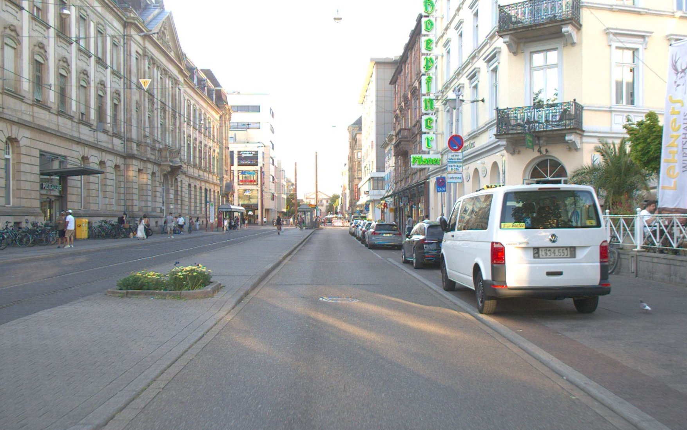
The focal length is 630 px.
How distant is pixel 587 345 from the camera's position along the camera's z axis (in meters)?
7.31

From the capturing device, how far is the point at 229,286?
12790 mm

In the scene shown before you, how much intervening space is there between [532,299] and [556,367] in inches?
205

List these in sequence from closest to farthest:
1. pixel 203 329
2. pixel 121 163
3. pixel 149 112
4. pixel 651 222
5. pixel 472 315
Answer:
pixel 203 329, pixel 472 315, pixel 651 222, pixel 121 163, pixel 149 112

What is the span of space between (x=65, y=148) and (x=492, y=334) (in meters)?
38.2

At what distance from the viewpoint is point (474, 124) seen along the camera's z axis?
105ft

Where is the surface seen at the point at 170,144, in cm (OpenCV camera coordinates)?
(-1760, -677, 6431)

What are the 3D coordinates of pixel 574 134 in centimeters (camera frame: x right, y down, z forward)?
(842, -279, 2304)

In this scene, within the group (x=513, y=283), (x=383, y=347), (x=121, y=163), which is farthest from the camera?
(x=121, y=163)

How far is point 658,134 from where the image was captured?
15.8 meters

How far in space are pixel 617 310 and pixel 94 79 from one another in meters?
43.6

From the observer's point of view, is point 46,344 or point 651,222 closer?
point 46,344

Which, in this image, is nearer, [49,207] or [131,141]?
[49,207]

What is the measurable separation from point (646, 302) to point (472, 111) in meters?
23.1

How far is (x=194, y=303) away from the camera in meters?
10.8

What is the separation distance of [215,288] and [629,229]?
10152 mm

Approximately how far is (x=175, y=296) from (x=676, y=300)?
342 inches

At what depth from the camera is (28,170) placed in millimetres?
35458

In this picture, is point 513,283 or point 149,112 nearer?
point 513,283

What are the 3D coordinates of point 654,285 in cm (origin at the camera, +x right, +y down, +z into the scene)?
(633, 137, 1287)

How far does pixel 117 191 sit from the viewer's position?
169 feet

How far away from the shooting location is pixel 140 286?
12.0m

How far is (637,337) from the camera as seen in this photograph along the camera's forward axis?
769 cm
